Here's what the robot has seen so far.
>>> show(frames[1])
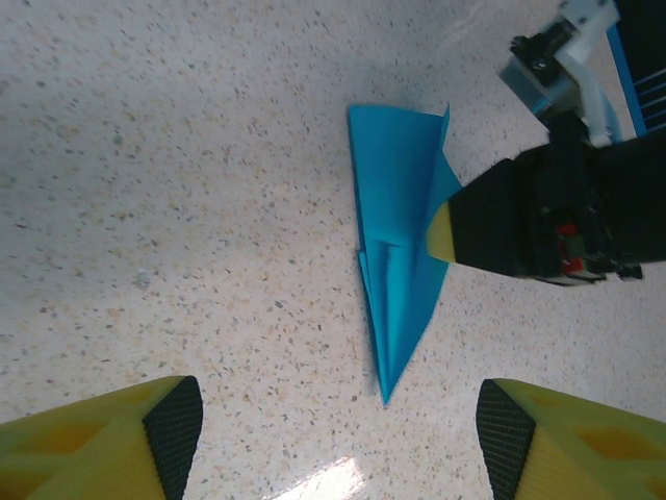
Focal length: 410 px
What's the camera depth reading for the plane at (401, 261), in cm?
Approx. 27.6 cm
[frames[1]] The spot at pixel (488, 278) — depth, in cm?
Approx. 33.1 cm
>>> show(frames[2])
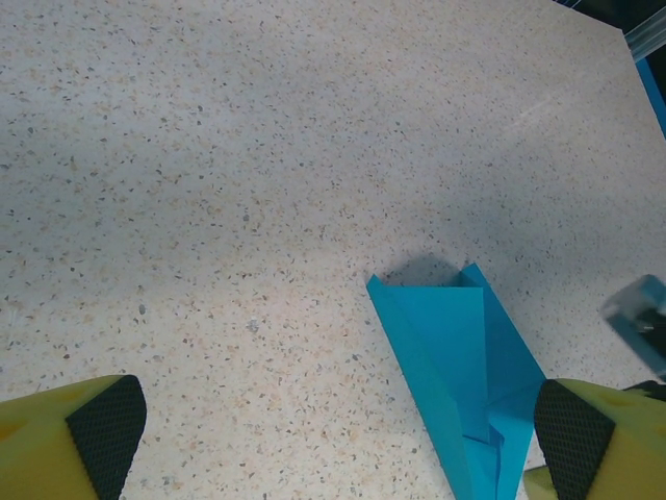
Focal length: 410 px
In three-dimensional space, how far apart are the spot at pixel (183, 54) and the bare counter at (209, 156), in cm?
Approx. 8.1 cm
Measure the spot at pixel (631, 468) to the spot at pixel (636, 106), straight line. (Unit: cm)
Approx. 70.3 cm
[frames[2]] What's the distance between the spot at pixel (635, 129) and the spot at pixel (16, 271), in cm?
Approx. 71.4 cm
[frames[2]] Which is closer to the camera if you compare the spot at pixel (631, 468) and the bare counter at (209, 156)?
The spot at pixel (631, 468)
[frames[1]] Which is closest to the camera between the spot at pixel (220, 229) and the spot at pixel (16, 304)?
The spot at pixel (16, 304)
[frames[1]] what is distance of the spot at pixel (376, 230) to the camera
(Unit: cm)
Approx. 27.2 cm
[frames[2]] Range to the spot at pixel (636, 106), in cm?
Approx. 59.0 cm
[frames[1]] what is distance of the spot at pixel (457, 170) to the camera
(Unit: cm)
Approx. 33.5 cm
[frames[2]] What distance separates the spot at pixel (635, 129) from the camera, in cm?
Approx. 56.6 cm
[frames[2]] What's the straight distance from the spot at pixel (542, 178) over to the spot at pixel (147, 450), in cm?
Approx. 43.0 cm
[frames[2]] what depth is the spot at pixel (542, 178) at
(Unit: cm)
Approx. 43.1 cm
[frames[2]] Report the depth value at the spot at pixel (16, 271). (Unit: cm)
Approx. 20.5 cm
